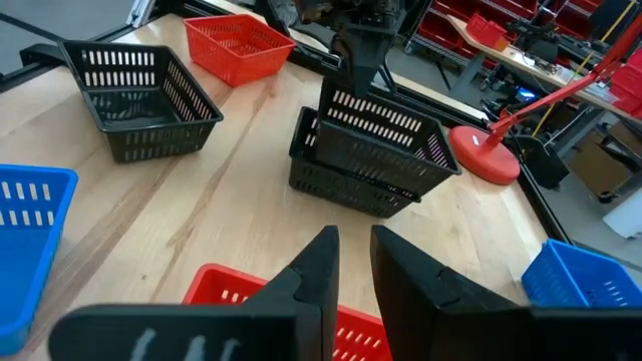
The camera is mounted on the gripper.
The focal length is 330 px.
Q: Figure out the distance from the fingertips to the red basket at pixel (235, 59). [cm] Tell me briefly.
A: Distance is 41.0cm.
Q: Does the blue basket at pixel (36, 187) appear on the right-hand side relative to the gripper?
A: nope
Q: Determine the axial distance between the fingertips and the blue basket at pixel (36, 187). [cm] Tell me briefly.
A: Approximately 10.8cm.
